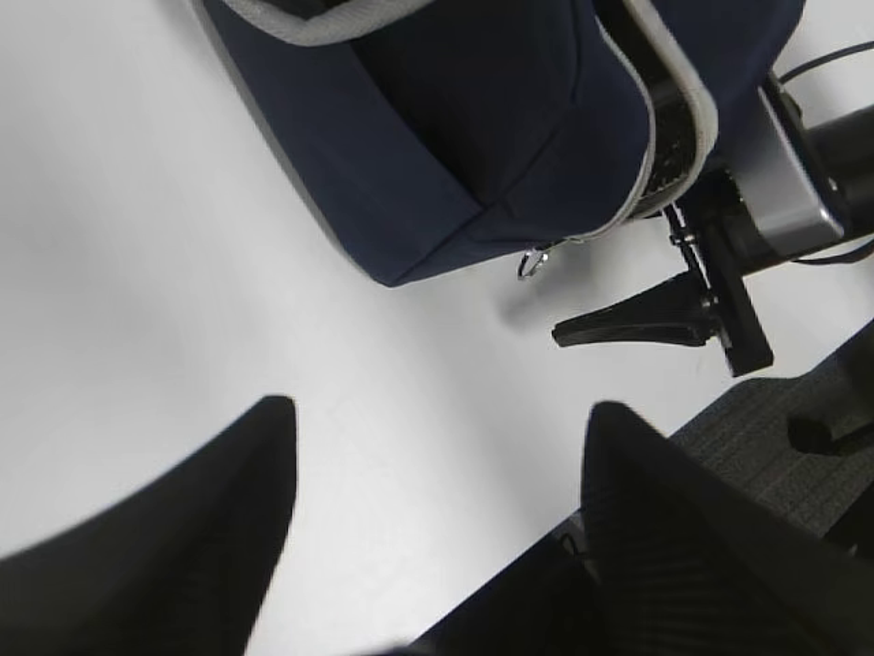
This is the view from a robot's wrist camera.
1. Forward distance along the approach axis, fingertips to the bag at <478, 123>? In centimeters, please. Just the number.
13.2
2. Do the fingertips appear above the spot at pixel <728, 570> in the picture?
yes
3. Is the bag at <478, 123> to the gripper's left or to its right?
right
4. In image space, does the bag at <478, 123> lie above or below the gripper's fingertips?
above
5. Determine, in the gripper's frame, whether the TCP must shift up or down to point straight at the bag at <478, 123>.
up
